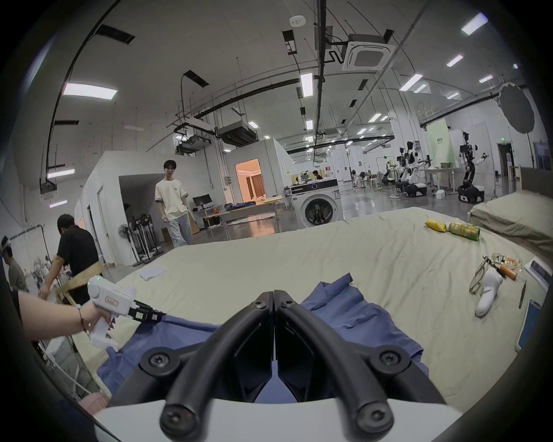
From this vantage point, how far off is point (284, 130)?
About 348.3 inches.

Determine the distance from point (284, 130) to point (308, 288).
About 398.3 inches.

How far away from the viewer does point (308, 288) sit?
About 17.5 inches.

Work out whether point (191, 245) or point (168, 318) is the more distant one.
Point (191, 245).

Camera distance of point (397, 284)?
About 13.2 inches.

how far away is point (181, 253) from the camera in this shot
About 42.1 inches.

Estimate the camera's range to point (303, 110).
About 301.4 inches.

